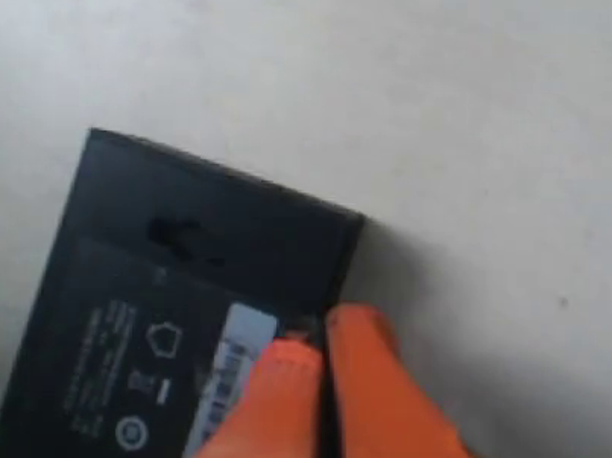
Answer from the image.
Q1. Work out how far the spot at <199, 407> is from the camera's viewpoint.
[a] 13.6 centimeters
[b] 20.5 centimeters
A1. [a]

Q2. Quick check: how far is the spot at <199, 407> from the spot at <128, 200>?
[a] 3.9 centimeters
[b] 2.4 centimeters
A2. [a]

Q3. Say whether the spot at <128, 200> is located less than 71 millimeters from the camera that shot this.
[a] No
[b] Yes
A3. [a]

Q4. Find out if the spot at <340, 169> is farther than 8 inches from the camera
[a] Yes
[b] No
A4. [b]

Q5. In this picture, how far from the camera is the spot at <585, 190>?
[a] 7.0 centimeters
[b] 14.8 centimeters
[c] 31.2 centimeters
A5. [b]

